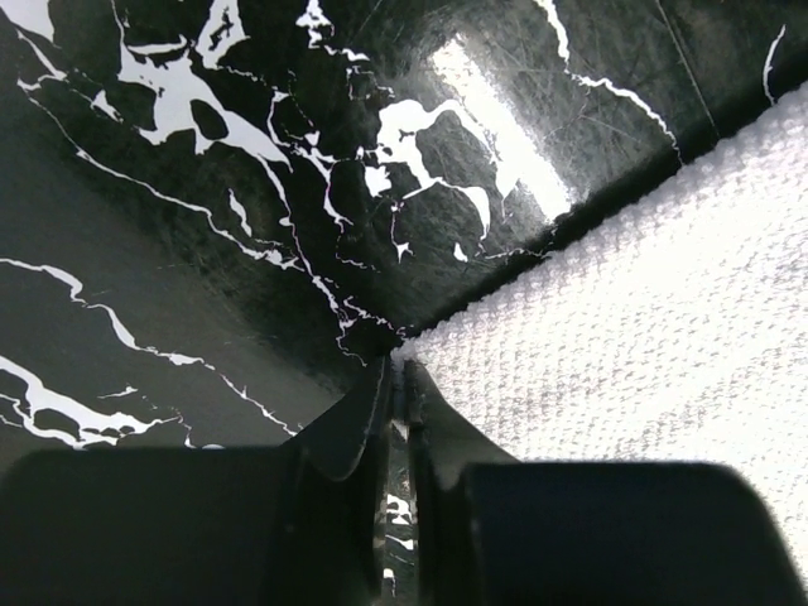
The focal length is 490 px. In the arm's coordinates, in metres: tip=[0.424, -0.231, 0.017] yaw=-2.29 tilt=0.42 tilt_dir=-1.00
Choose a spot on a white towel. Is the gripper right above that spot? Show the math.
White towel: at (652, 344)
Going straight down, the gripper lands at: (399, 370)
Error right in the picture: about 0.080 m
Error up in the picture: about 0.005 m
Picture right, in the arm's axes = (cos(yaw), sin(yaw)) = (cos(-2.29), sin(-2.29)) = (-0.659, -0.752)
Picture up, in the arm's axes = (-sin(yaw), cos(yaw)) = (0.752, -0.659)
Move = error right * picture right + error up * picture up = 0.080 * (-0.659, -0.752) + 0.005 * (0.752, -0.659) = (-0.049, -0.063) m
Goal = tip + move = (0.424, -0.231) + (-0.049, -0.063) = (0.375, -0.294) m
Length of the move = sqrt((-0.049)^2 + (-0.063)^2) = 0.080 m
Lined up (within 0.02 m)? 0.080 >= 0.02, so no
